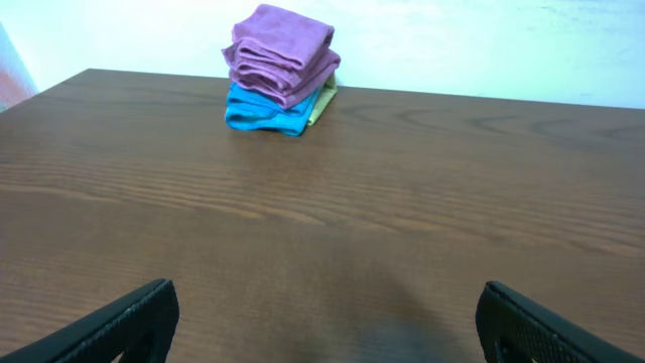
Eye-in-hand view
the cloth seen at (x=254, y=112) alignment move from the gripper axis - 9.9 centimeters left, 4.1 centimeters down.
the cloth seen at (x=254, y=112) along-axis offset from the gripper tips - 37.9 centimeters.
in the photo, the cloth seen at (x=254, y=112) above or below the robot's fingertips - Above.
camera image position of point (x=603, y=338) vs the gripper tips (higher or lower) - Lower.
